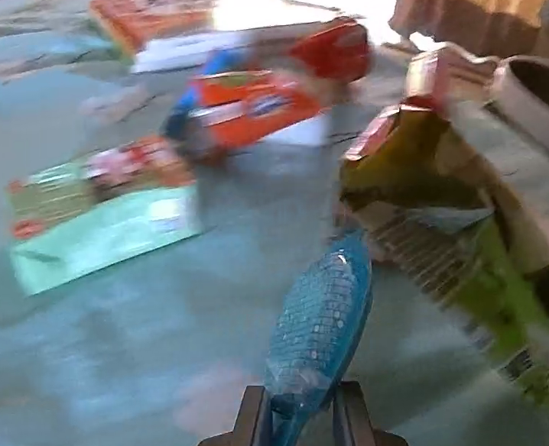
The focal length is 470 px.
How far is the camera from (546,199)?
27.2 centimetres

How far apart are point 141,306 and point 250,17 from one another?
27.7 centimetres

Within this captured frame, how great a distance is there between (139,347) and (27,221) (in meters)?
0.07

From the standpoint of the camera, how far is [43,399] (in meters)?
0.15

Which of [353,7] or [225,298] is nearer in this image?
[225,298]

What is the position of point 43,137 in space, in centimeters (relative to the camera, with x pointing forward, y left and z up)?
(26.7, 14.4, 5.6)

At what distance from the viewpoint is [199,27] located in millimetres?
340

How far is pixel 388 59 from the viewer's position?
38.9 centimetres

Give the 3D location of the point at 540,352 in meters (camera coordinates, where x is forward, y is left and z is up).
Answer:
(0.111, -0.073, -0.034)

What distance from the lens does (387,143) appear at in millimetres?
133

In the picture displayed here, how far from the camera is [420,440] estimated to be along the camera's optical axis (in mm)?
151

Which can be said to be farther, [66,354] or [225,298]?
[225,298]

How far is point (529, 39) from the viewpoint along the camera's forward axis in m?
1.68

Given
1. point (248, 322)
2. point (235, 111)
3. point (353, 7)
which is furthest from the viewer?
point (353, 7)

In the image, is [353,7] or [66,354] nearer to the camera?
[66,354]

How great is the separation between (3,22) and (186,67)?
25.8 cm

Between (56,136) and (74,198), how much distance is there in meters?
0.10

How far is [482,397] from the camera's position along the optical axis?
165 mm

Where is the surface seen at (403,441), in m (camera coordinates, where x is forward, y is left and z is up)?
(0.090, -0.027, -0.046)

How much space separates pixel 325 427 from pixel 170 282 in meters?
0.09

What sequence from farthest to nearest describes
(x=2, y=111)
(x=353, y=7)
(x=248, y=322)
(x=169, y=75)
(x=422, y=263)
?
(x=353, y=7) → (x=169, y=75) → (x=2, y=111) → (x=248, y=322) → (x=422, y=263)

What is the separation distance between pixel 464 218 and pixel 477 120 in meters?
0.25

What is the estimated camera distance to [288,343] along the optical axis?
0.375 ft
